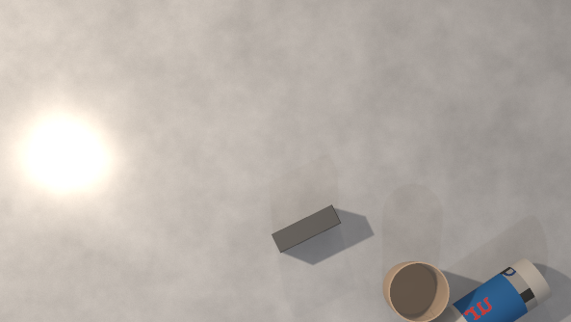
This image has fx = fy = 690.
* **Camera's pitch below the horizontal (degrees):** 83
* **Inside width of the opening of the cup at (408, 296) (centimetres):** 4.9
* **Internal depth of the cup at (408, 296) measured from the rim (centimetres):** 5.0
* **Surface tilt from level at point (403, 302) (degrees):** 0
